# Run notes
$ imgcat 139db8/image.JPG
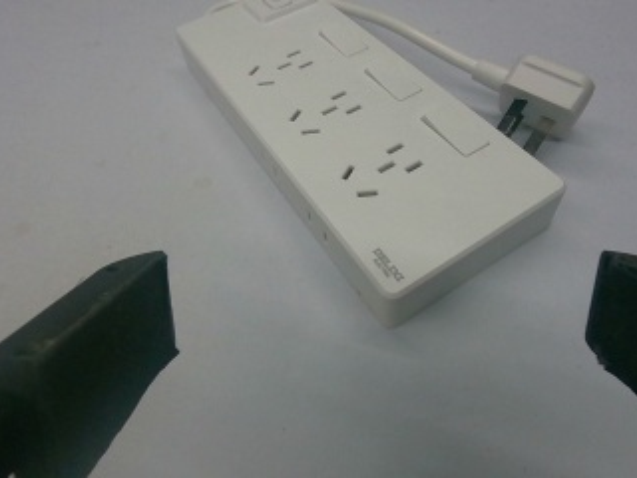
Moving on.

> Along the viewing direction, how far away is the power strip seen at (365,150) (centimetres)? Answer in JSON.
{"result_cm": 18.1}
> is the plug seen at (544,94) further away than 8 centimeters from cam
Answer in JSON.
{"result": true}
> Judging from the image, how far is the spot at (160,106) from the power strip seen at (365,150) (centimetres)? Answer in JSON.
{"result_cm": 13.9}
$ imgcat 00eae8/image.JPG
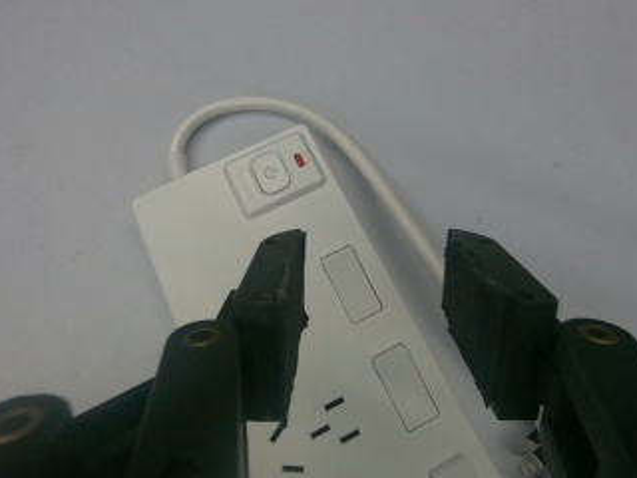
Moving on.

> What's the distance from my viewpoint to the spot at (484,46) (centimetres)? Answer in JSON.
{"result_cm": 22.9}
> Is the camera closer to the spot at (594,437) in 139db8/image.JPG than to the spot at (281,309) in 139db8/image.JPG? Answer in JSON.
{"result": true}
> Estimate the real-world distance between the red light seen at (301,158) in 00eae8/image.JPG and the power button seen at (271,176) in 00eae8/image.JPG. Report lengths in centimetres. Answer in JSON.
{"result_cm": 1.5}
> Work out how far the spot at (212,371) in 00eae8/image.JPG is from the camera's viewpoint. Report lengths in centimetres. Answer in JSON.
{"result_cm": 6.5}
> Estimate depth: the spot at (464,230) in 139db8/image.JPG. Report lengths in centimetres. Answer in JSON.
{"result_cm": 15.4}
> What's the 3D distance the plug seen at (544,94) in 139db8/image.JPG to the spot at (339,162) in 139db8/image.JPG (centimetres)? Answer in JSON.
{"result_cm": 9.3}
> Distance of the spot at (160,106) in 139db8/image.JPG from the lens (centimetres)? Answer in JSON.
{"result_cm": 25.5}
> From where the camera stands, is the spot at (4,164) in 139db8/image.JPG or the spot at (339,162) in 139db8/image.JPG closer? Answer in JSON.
{"result": "spot at (339,162) in 139db8/image.JPG"}
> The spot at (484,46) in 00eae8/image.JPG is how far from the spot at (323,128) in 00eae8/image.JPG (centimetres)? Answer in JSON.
{"result_cm": 10.2}
